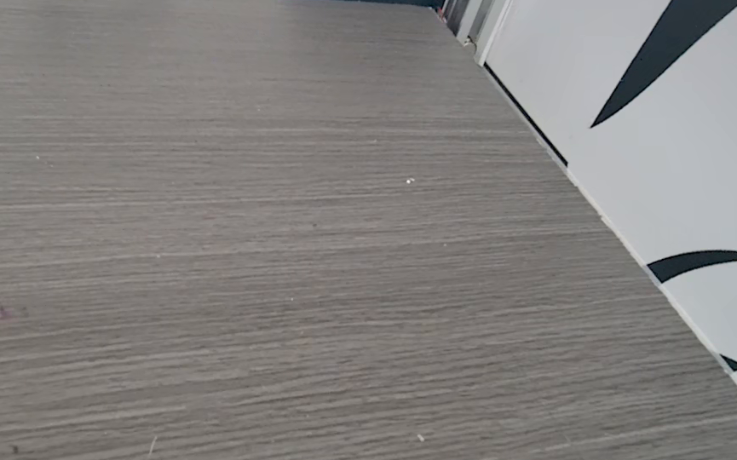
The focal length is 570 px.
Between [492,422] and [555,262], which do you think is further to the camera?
[555,262]

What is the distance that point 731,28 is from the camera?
13.76 inches

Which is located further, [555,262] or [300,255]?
[555,262]

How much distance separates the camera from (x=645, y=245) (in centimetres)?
38.7

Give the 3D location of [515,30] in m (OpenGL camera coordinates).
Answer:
(0.100, 0.133, -0.488)

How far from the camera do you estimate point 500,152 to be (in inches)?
13.72

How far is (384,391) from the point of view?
0.203m

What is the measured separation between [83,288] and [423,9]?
1.146 feet

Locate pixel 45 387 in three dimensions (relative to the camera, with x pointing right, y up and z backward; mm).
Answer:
(-102, -46, -161)

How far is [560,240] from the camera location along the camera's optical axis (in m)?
0.303

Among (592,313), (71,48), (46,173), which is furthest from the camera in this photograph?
(71,48)

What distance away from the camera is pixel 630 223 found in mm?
396

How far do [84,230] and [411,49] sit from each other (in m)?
0.264

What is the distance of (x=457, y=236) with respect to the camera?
0.284 meters

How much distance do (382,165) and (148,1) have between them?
7.35 inches

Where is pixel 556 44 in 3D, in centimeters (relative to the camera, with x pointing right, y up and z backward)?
(12.0, 11.2, -45.3)

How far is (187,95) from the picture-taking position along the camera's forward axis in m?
0.305

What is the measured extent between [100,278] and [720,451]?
0.239 m

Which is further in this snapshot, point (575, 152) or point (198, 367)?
point (575, 152)

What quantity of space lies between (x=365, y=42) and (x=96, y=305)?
0.270 m

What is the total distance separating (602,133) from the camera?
415mm

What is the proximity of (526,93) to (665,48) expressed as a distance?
0.106 meters

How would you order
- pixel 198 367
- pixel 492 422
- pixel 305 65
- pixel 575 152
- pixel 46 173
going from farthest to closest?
pixel 575 152
pixel 305 65
pixel 46 173
pixel 492 422
pixel 198 367
